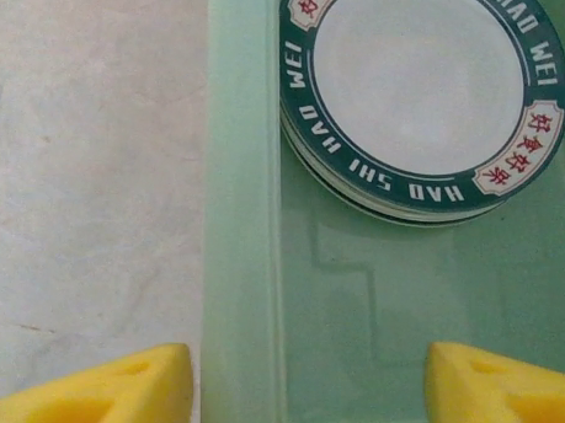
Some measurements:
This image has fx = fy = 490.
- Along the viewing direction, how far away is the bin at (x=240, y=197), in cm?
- 9.2 cm
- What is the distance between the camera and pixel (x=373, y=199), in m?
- 0.257 m
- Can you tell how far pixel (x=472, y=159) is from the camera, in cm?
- 26.8 cm
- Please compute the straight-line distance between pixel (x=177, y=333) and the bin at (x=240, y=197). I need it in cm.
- 19.2 cm
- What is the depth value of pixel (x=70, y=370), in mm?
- 255 mm
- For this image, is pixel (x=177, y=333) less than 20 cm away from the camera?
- Nope
